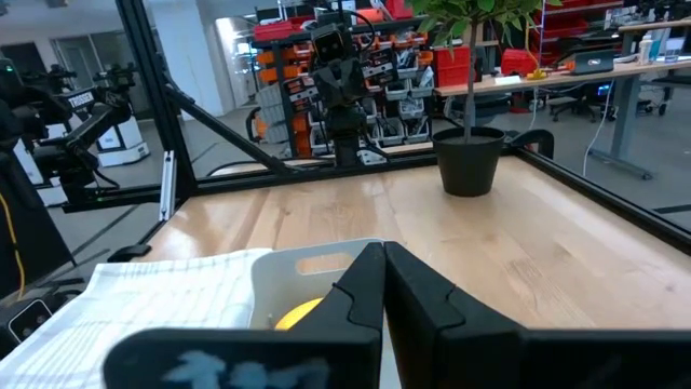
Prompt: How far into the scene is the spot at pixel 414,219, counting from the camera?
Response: Approximately 0.55 m

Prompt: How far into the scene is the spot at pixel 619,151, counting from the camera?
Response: Approximately 2.88 m

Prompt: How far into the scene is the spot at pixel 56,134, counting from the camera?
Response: Approximately 0.74 m

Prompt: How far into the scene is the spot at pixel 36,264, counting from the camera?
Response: Approximately 2.19 m

